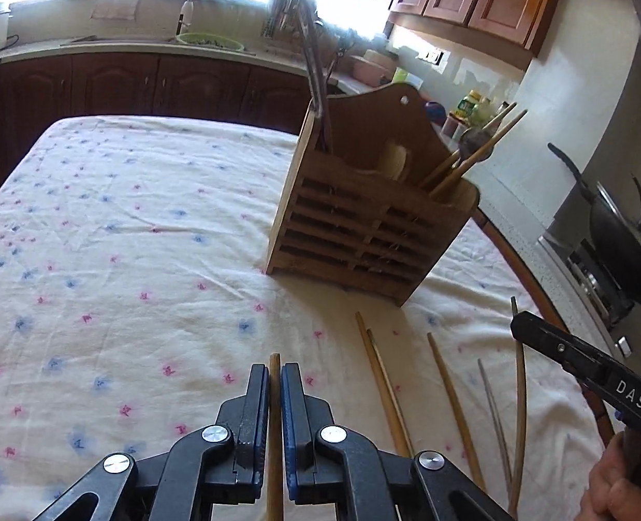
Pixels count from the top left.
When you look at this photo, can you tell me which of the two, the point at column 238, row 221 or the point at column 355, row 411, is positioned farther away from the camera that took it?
It's the point at column 238, row 221.

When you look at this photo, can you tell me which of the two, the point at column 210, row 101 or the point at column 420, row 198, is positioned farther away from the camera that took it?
It's the point at column 210, row 101.

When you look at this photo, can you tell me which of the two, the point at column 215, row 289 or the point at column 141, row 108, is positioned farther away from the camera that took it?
It's the point at column 141, row 108.

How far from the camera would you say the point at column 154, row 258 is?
Looks like 23.7 centimeters.

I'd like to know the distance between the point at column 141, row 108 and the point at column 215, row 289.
It's about 118.3 centimeters.

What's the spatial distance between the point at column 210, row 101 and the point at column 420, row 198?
117.2 centimeters

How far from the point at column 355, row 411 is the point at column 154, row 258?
Estimated: 19.8 centimeters.

